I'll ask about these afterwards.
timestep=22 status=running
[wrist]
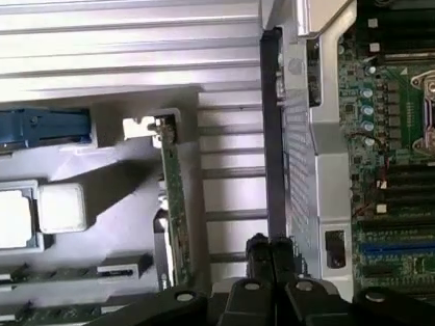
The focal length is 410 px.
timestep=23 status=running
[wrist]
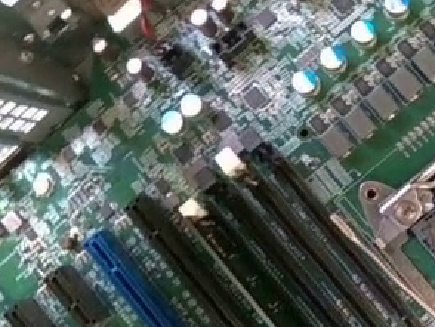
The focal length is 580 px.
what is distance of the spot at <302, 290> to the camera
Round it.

Approximately 20 cm.

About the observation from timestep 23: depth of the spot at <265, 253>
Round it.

Approximately 21 cm.

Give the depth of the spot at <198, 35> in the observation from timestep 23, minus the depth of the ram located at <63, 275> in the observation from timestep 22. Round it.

-15 cm.

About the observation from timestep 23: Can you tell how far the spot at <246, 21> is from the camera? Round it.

Approximately 22 cm.

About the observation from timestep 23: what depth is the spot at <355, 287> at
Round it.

Approximately 20 cm.

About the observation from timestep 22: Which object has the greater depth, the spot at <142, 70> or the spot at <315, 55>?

The spot at <142, 70>.

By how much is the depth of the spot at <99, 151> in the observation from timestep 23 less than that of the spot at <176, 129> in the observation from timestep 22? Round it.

10 cm.

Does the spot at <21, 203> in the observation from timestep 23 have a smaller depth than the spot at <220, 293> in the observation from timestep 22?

No.

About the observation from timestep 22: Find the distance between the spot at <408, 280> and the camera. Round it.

Approximately 36 cm.

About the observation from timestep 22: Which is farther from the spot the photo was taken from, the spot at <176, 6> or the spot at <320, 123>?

The spot at <176, 6>.

